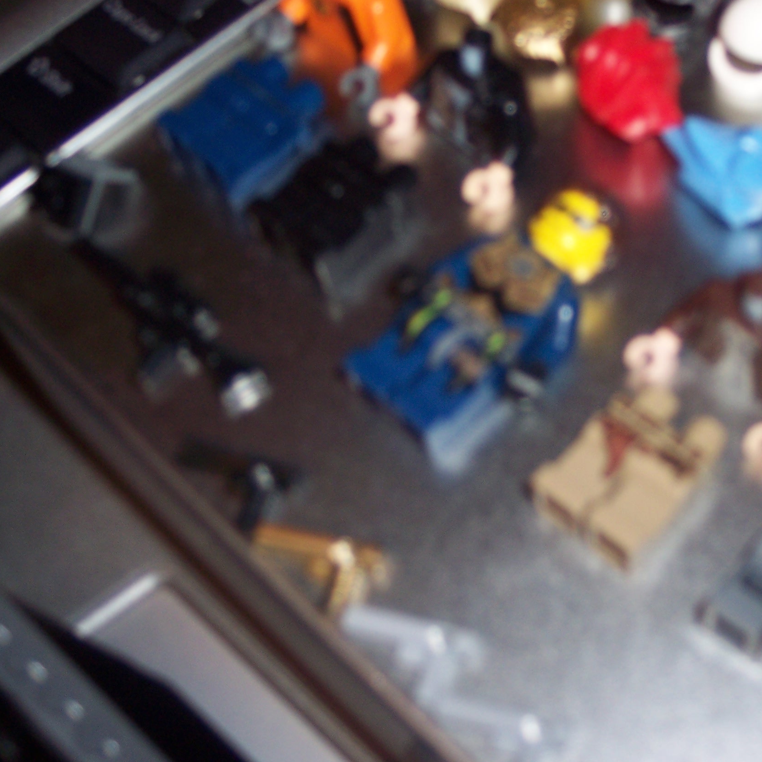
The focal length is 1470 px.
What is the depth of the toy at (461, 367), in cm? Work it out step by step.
Edge pixels: (395, 415), (551, 263)
True size ~ 2.9 cm
Apparent size = sqrt((551 - 395)**2 + (415 - 263)**2) = 218 px
Depth = focal length * true size / apparent size = 1470 * 2.9 / 218 = 19.6 cm
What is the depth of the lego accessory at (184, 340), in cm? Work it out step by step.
Edge pixels: (79, 240), (236, 418)
True size ~ 3.4 cm
Apparent size = sqrt((236 - 79)**2 + (418 - 240)**2) = 237 px
Depth = focal length * true size / apparent size = 1470 * 3.4 / 237 = 21.1 cm
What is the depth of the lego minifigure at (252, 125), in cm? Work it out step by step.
Edge pixels: (316, 84), (215, 185)
True size ~ 2.2 cm
Apparent size = sqrt((316 - 215)**2 + (185 - 84)**2) = 143 px
Depth = focal length * true size / apparent size = 1470 * 2.2 / 143 = 22.6 cm
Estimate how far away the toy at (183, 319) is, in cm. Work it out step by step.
Edge pixels: (78, 241), (236, 418)
True size ~ 3.4 cm
Apparent size = sqrt((236 - 78)**2 + (418 - 241)**2) = 237 px
Depth = focal length * true size / apparent size = 1470 * 3.4 / 237 = 21.1 cm
